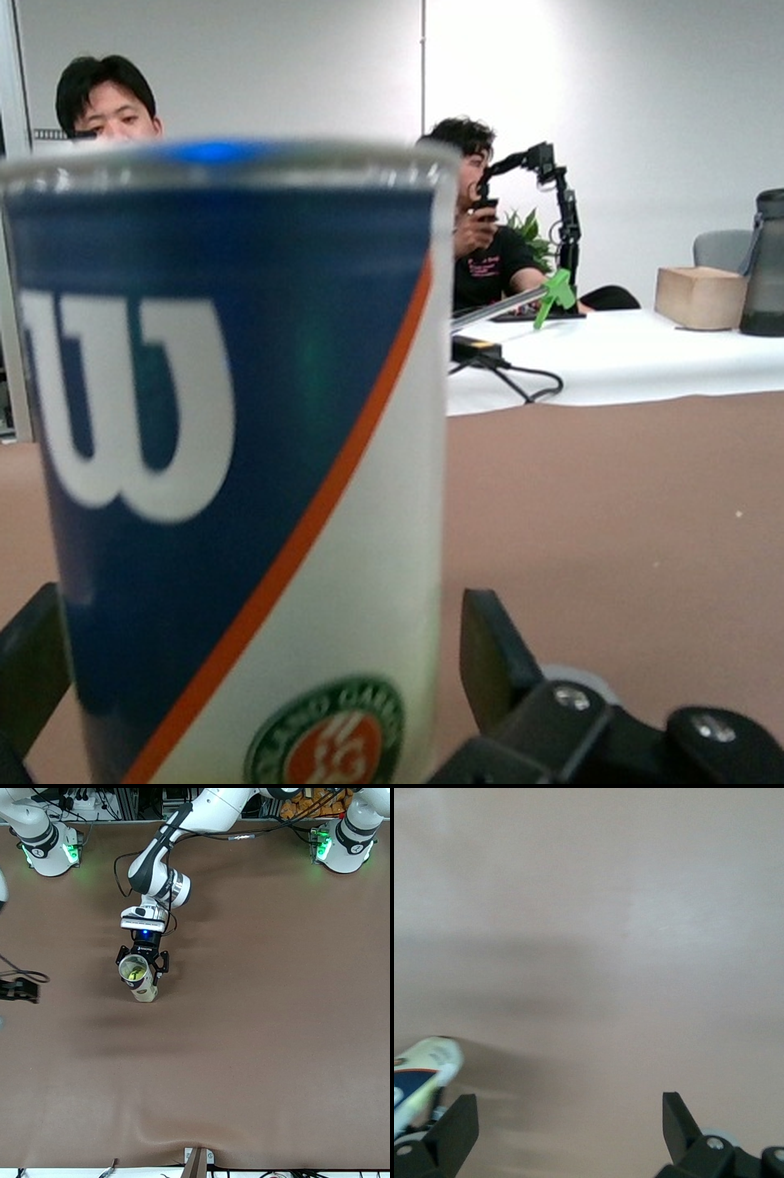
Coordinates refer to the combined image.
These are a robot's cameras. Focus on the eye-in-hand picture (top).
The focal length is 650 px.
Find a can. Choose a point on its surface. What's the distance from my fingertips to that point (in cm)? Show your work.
Where the fingertips would meet: at (272, 635), depth ≈ 16.4 cm
Can: at (233, 466), depth ≈ 8.8 cm
Ahead = object depth - fingertip depth = 8.8 - 16.4 = -7.6 cm
Right of the fingertips ≈ 0.0 cm
Down from the fingertips ≈ -5.2 cm
Distance = √(ahead² + right² + down²) = √((-7.6)² + 0.0² + (-5.2)²) = 9.2 cm
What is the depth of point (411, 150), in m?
0.090
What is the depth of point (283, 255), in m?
0.083
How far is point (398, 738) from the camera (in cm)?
10.8
